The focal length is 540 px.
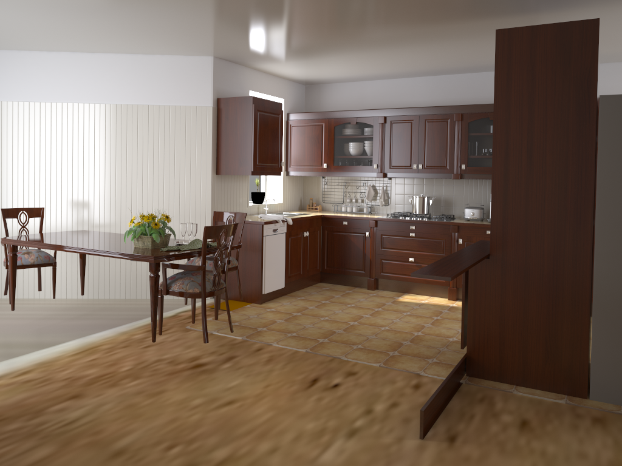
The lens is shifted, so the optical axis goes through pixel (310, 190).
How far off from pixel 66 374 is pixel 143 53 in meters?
3.18

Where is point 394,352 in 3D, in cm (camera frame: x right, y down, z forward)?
(60, 117, 386)

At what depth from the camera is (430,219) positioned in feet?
19.1

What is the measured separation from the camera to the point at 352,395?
311 cm

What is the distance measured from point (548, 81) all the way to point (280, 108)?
308cm

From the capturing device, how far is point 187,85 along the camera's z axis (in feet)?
17.7

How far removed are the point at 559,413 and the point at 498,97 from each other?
1840 millimetres

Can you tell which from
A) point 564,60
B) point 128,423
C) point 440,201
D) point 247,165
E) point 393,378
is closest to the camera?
point 128,423

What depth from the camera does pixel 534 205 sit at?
3221 millimetres

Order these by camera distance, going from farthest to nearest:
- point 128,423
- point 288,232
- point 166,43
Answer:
point 288,232 > point 166,43 > point 128,423

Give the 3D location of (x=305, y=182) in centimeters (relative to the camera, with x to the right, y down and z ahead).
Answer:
(-8, -9, 706)

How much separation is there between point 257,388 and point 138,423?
28.7 inches

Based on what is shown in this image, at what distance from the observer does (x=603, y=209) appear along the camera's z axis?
120 inches

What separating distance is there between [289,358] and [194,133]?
2611 millimetres

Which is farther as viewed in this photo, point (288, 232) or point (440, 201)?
point (440, 201)

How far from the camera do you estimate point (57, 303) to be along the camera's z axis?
5177 millimetres

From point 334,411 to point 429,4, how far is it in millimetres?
2659

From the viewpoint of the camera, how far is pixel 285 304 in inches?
206

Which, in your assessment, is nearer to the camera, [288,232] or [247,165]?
[247,165]

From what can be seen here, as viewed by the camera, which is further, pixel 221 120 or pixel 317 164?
pixel 317 164

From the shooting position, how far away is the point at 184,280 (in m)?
3.48

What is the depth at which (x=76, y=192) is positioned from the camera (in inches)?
210

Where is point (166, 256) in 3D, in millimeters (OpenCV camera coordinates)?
(-903, 414, 3348)
